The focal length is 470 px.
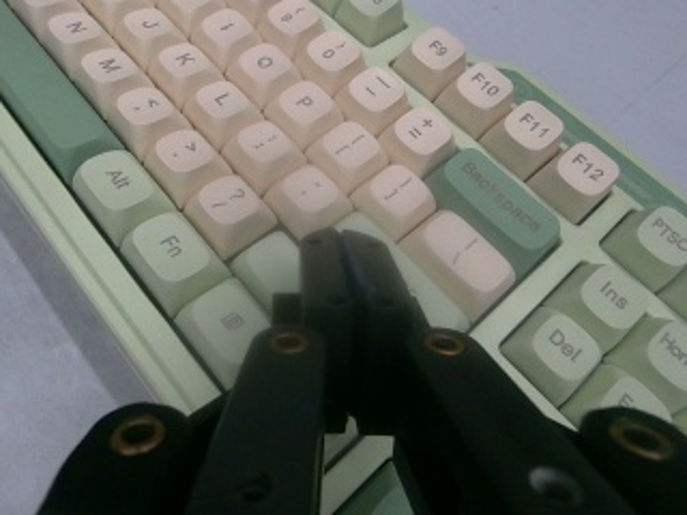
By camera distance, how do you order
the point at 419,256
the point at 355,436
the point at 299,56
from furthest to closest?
the point at 299,56
the point at 419,256
the point at 355,436

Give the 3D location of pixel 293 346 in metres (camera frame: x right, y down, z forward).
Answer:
(-0.008, 0.013, 0.070)

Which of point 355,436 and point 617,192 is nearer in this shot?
point 355,436

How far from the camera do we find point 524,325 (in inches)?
4.76

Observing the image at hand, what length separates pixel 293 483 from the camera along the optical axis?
0.05 metres

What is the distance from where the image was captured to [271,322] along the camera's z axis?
0.10 metres

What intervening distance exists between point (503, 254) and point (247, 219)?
6.6cm

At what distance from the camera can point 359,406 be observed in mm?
79

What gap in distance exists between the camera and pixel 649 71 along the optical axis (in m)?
0.24

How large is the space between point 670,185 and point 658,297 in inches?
1.61

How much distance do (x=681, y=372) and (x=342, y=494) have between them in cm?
8.3

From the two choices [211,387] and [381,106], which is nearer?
[211,387]

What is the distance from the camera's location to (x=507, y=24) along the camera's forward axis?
0.23 metres

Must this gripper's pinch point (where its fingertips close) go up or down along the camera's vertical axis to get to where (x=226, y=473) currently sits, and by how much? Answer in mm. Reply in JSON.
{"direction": "down", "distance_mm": 17}

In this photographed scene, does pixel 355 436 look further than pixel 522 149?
No

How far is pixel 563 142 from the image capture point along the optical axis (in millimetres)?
148

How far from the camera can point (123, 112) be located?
0.12 meters

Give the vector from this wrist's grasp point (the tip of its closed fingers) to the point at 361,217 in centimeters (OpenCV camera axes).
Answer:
(0.6, -1.7, 0.9)

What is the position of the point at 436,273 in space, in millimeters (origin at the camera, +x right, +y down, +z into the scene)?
(23, 4, 119)

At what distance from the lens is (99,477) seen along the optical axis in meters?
0.05

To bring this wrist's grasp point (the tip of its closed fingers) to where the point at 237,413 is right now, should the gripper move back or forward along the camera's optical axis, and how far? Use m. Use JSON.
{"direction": "back", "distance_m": 0.056}

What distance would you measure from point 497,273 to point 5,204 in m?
0.14

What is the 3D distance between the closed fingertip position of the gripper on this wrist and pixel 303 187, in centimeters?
2.7

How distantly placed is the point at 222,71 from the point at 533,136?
0.307 ft

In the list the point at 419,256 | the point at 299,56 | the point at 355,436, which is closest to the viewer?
the point at 355,436

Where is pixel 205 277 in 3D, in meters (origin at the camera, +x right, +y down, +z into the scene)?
(-0.032, 0.005, 0.105)

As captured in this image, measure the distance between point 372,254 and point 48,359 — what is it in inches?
3.50
